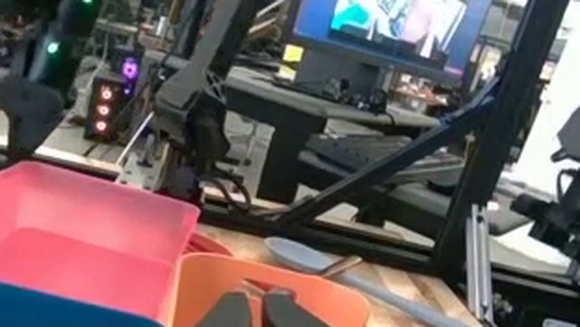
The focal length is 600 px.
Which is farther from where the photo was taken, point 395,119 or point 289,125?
point 395,119

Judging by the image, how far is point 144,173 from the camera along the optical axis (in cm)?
74.0

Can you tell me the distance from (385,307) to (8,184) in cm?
42.2

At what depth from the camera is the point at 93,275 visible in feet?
1.794

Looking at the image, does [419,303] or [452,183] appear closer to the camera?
[419,303]

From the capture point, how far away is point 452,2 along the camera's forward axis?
1.183 m

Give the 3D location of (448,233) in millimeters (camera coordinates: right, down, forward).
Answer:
(203, 93, 818)

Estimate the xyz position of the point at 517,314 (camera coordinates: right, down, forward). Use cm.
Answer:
(31.4, 21.4, 87.7)

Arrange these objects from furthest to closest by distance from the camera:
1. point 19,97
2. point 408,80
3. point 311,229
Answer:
point 408,80, point 311,229, point 19,97

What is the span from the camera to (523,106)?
76.5 centimetres

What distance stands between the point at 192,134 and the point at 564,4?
440 mm

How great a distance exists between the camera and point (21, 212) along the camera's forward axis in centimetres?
58.5

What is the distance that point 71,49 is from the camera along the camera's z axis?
0.574m

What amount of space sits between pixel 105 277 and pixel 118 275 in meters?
0.015

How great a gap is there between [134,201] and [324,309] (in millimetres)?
240

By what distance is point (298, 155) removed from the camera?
88.3cm

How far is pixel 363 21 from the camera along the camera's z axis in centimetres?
103.2

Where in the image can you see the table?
[439,320]
